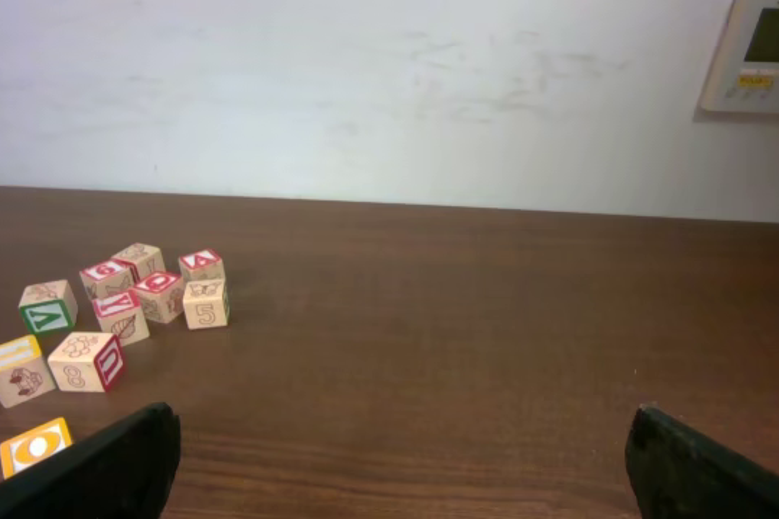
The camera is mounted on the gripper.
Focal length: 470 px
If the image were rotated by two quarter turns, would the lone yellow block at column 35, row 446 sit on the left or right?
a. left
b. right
b

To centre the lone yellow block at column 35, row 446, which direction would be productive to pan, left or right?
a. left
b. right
a

